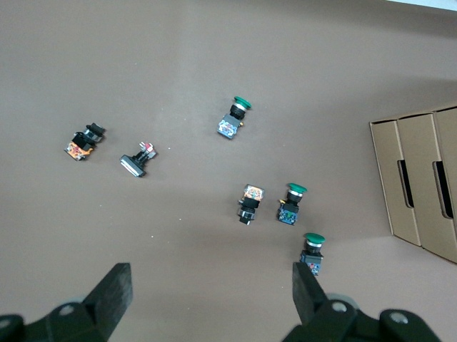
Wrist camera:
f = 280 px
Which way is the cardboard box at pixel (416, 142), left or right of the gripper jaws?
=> right
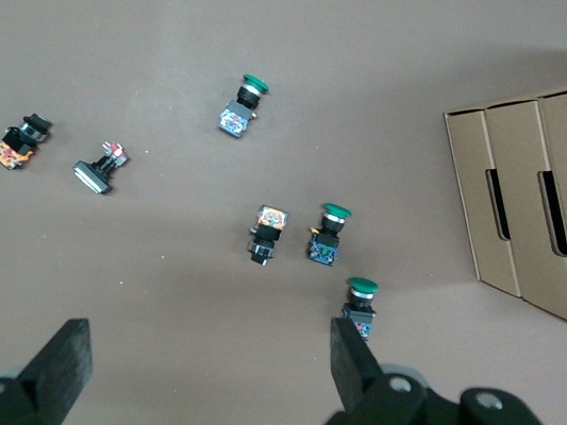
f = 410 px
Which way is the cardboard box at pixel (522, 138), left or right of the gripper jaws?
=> right
